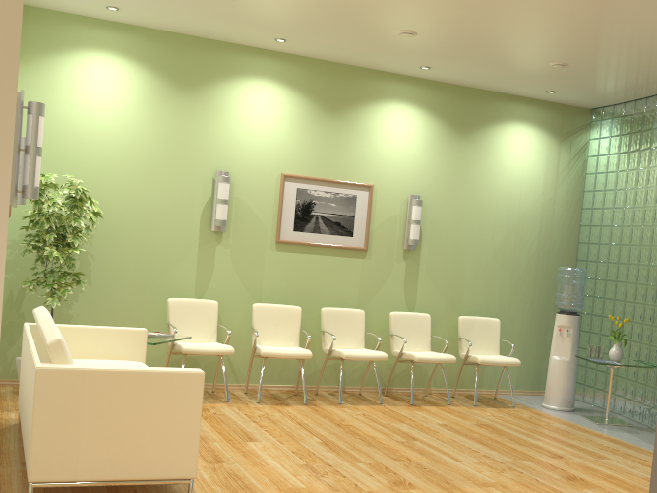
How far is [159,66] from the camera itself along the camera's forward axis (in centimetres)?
834

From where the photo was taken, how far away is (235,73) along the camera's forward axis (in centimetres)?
859

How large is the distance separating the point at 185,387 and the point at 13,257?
380 centimetres

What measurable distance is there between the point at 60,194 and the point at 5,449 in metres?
2.98

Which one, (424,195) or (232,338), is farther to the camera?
(424,195)

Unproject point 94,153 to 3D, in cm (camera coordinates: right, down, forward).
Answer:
(-212, -84, 816)

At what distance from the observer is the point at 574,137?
9990mm

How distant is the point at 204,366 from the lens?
856 centimetres

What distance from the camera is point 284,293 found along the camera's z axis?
29.0ft

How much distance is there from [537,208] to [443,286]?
1478 mm

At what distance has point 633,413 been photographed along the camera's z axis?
8689 millimetres

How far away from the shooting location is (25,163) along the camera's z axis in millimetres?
4492

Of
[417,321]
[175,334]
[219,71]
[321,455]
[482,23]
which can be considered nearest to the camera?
[321,455]

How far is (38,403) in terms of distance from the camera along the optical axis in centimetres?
452

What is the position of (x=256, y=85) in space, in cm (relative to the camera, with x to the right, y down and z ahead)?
(-70, -156, 866)

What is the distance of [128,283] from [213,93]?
198cm

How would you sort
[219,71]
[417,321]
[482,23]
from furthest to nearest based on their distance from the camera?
[417,321]
[219,71]
[482,23]

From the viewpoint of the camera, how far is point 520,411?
28.5 feet

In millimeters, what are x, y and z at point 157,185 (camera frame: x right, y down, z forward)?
(-1599, -568, 8361)

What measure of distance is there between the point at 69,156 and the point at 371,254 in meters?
3.11

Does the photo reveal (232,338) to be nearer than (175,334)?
No

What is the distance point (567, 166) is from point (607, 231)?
926 millimetres
